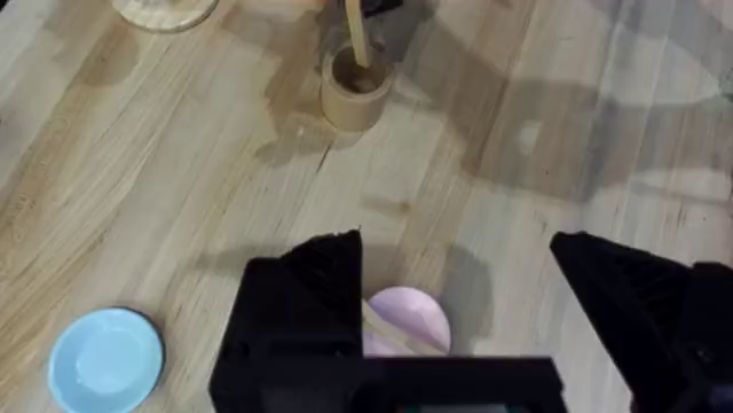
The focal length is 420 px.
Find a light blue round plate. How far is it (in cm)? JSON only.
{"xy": [105, 358], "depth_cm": 31.5}
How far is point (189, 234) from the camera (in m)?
0.345
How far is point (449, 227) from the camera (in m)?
0.372
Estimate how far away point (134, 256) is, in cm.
33.7
